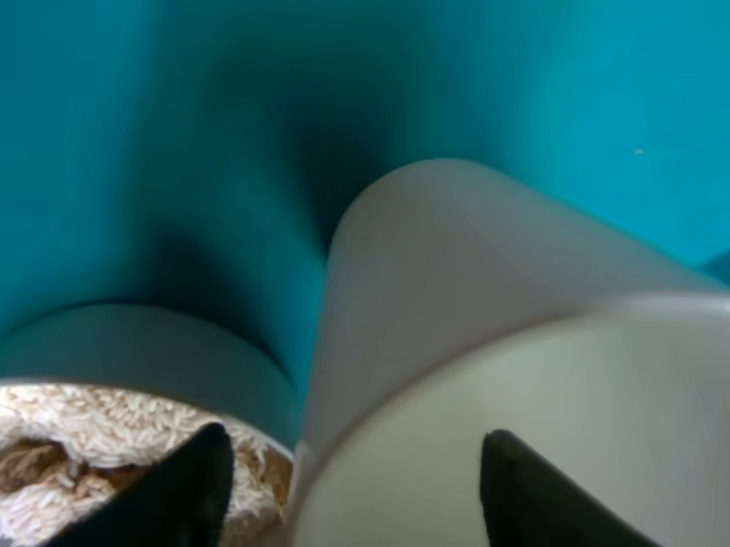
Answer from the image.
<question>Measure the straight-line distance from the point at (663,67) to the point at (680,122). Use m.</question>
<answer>~0.016 m.</answer>
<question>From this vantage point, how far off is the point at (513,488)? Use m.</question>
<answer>~0.078 m.</answer>
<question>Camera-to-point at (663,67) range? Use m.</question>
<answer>~0.120 m.</answer>
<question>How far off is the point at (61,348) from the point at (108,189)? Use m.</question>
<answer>~0.041 m.</answer>
